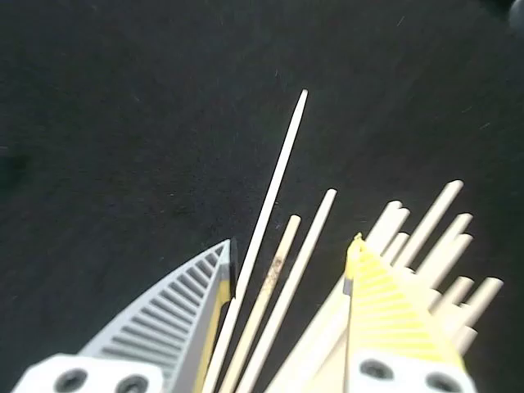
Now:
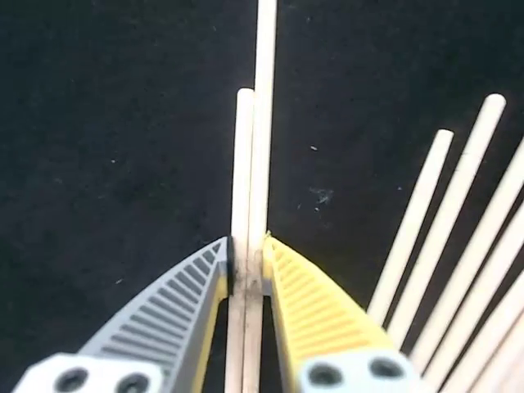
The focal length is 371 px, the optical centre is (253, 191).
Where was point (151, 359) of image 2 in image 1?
on the gripper
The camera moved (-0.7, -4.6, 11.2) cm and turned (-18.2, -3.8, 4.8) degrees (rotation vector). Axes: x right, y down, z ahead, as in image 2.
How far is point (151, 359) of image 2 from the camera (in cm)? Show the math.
Match in image 1: it moves with the camera, so can't triangulate
Depth ≈ 8.0 cm
